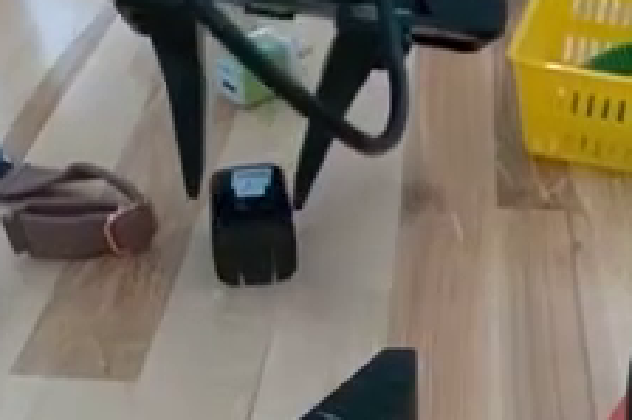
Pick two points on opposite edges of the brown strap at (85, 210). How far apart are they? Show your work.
Physical size: about 5.6 cm
Edges: (5, 215), (151, 207)
Size in the image = sqrt((151 - 5)^2 + (215 - 207)^2) = 146 px
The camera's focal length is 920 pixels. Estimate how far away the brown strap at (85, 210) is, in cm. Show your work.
Distance from the camera = focal length * physical size / size in the image = 920 * 5.6 / 146 = 35.3 cm
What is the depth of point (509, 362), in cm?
34.5
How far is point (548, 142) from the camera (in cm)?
43.7
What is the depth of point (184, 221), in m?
0.399
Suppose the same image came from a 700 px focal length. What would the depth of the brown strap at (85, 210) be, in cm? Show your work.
Distance from the camera = focal length * physical size / size in the image = 700 * 5.6 / 146 = 26.8 cm
